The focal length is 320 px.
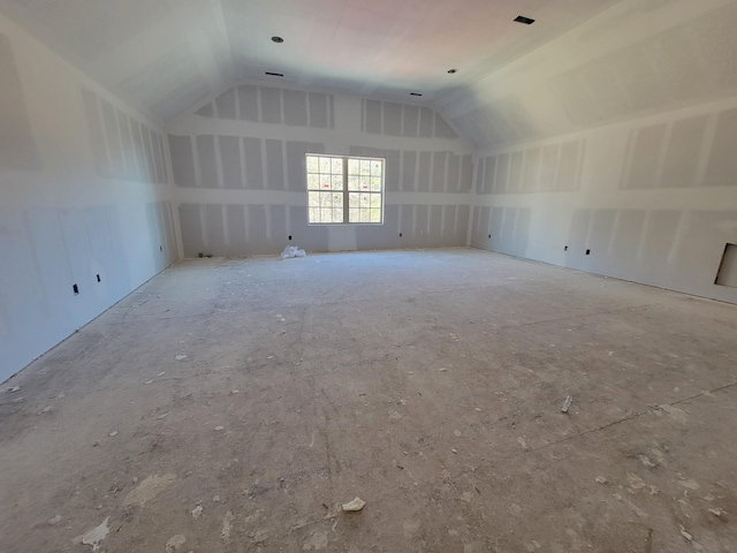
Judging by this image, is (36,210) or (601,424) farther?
(36,210)

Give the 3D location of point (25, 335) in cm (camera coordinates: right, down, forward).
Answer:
(-253, 44, 233)

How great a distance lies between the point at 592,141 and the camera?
546 centimetres

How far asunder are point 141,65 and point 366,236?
5.01m

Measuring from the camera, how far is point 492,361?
244cm

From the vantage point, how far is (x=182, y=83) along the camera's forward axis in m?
4.82

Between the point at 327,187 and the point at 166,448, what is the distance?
20.8 feet

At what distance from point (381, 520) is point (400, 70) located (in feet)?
20.7

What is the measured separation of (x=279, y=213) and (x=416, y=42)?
4053 millimetres

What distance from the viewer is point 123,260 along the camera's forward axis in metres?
3.95

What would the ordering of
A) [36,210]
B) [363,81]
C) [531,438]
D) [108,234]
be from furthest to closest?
[363,81] → [108,234] → [36,210] → [531,438]

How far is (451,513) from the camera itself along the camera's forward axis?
124 cm

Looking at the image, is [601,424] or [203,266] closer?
[601,424]

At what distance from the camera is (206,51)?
14.6 ft

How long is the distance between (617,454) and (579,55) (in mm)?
5262

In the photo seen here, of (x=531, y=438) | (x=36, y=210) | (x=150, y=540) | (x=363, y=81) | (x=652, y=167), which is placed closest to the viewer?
(x=150, y=540)

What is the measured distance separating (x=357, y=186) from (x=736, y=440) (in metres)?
6.86

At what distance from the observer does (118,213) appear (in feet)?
12.7

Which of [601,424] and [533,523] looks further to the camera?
[601,424]

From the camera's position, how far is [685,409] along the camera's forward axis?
189cm

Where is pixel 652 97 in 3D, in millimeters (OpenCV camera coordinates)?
(3933, -2481, 4379)

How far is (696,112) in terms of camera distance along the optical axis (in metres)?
4.14

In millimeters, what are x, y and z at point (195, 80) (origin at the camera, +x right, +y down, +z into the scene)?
(-2742, -3107, 5000)
